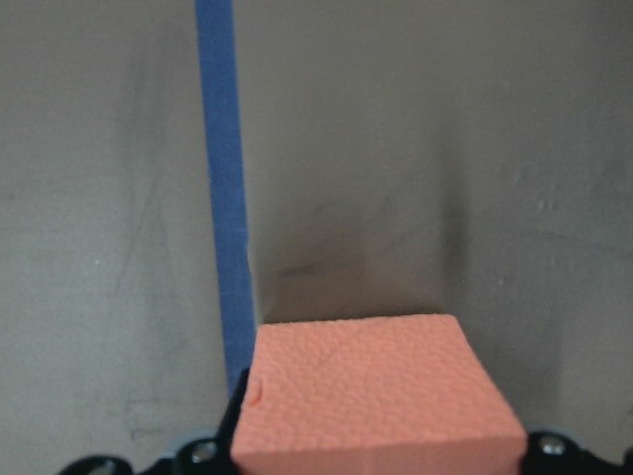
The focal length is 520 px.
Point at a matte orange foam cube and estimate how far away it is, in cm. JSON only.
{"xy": [374, 395], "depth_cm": 11.7}
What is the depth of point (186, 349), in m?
0.161
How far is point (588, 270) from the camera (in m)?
0.158
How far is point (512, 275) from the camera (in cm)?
15.8
